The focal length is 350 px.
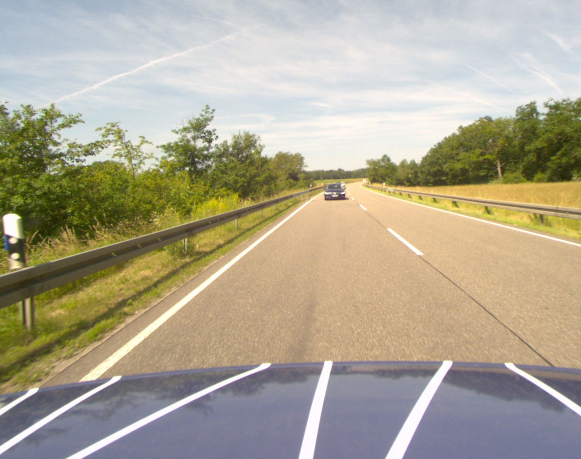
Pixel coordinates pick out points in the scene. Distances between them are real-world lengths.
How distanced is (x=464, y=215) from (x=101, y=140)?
15.1 m

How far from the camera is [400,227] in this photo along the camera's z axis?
12.1m

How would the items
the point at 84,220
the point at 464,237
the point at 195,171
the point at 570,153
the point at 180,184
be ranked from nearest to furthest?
the point at 464,237
the point at 84,220
the point at 180,184
the point at 195,171
the point at 570,153

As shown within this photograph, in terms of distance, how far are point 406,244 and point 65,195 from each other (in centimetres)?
998

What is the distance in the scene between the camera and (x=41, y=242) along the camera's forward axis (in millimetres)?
12041

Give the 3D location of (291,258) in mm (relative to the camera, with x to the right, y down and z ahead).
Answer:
(79, 619, 8130)

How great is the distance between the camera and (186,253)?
791 centimetres

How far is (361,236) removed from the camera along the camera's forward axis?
34.6ft

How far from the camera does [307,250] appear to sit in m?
9.01

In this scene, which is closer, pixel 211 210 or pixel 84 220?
pixel 84 220

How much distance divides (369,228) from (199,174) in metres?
16.9

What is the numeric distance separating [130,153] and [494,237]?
45.9ft

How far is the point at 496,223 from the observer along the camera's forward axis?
12.1 m

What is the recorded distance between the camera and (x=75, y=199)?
36.6 ft

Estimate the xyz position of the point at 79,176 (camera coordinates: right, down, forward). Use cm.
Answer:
(-650, -174, 1174)

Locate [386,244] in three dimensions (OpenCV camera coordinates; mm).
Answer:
(2524, 389, 9038)

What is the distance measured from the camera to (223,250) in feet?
30.3

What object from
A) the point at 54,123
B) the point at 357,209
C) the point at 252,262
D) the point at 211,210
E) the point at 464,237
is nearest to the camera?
the point at 252,262

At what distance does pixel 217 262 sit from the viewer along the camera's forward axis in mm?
7971

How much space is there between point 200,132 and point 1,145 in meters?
15.7

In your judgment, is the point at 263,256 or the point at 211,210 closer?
the point at 263,256

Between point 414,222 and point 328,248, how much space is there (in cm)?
588

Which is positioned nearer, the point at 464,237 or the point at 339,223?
the point at 464,237
